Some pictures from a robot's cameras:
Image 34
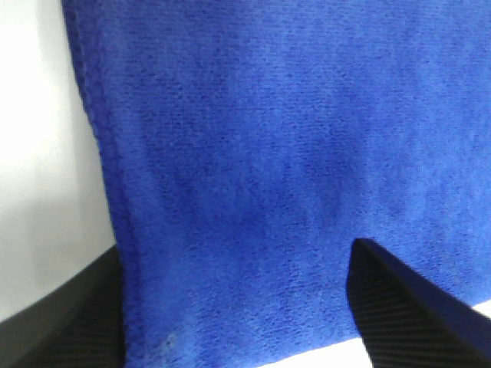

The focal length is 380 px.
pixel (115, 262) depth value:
10 centimetres
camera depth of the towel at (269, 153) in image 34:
12 centimetres
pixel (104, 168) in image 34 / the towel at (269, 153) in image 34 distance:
5 centimetres
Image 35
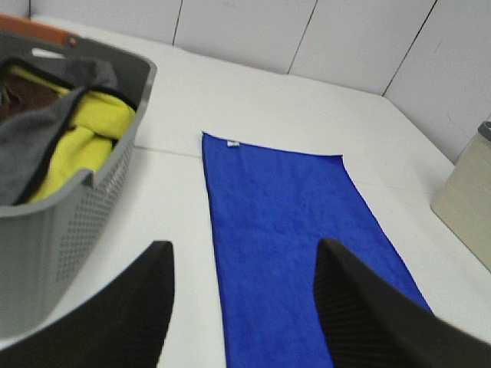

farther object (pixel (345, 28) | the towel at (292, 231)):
pixel (345, 28)
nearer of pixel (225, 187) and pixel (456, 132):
pixel (225, 187)
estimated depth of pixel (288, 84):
114 centimetres
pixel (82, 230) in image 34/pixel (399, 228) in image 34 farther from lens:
pixel (399, 228) in image 34
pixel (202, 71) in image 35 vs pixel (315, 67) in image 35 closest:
pixel (202, 71) in image 35
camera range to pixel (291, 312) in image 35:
49 centimetres
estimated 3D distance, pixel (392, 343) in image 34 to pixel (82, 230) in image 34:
9 centimetres
